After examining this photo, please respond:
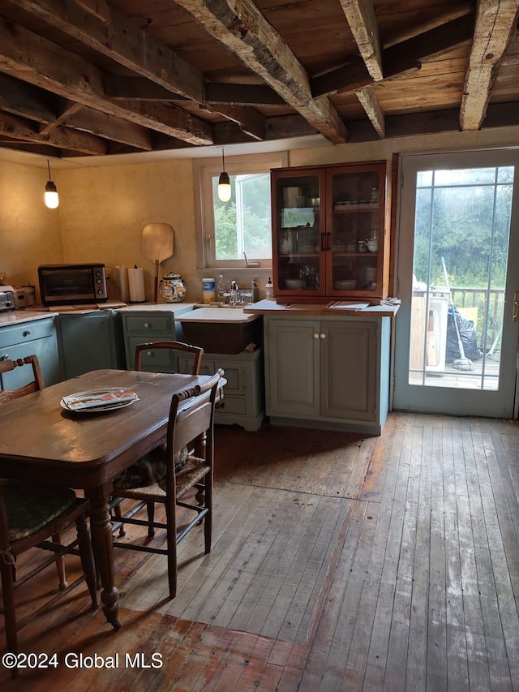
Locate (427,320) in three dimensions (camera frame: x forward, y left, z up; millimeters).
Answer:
(3863, -1311, 196)

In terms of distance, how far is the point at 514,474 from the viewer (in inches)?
116

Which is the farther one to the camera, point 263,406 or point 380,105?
point 263,406

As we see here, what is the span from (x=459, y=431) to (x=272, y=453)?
139cm

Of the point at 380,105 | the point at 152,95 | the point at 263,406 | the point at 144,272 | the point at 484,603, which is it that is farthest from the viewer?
the point at 144,272

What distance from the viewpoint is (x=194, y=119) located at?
339cm

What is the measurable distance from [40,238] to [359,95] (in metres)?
3.21

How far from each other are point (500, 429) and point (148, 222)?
11.1ft

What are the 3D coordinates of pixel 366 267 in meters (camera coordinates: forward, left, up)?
(3.71, -0.80, 0.59)

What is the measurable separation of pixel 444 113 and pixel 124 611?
3532 millimetres

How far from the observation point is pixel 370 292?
3643 mm

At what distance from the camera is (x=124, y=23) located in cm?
193

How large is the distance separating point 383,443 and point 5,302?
3030 mm

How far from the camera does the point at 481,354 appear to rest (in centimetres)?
377

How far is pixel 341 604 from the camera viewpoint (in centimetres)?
195

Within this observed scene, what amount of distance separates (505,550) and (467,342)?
187 cm

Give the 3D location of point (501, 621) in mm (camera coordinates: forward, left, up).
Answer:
(1843, -900, -1022)

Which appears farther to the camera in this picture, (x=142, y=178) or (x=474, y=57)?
(x=142, y=178)

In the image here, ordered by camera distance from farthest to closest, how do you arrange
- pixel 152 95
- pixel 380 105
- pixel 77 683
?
pixel 380 105 → pixel 152 95 → pixel 77 683

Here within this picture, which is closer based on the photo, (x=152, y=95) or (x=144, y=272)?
(x=152, y=95)

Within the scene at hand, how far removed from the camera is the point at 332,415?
365cm

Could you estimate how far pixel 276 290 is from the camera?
3.90m

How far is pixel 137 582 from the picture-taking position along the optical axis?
211 centimetres
